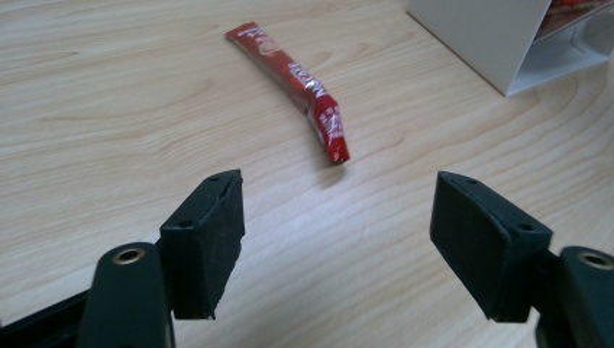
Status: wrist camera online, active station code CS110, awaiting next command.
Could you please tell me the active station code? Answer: CS110
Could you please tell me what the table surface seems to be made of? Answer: It seems to be made of light-coloured wood or a wood-effect laminate.
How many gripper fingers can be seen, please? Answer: Two gripper fingers
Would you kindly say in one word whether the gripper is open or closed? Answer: Open
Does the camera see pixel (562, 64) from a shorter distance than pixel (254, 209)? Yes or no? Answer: no
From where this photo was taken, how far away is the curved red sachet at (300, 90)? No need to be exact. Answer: approx. 19 centimetres
